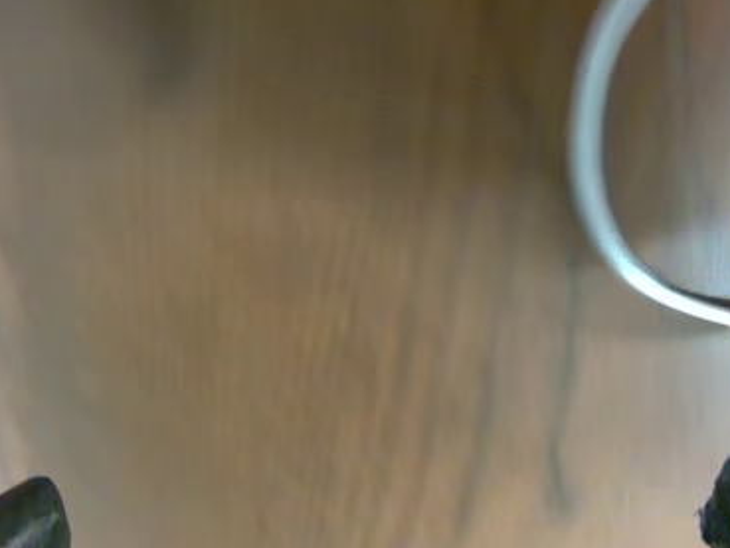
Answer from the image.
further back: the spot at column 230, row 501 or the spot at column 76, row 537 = spot at column 76, row 537
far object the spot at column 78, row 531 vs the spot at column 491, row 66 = spot at column 78, row 531
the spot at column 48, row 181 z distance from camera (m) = 0.178
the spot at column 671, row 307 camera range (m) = 0.127
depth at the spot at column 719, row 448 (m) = 0.136
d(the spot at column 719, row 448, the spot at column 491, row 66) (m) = 0.094
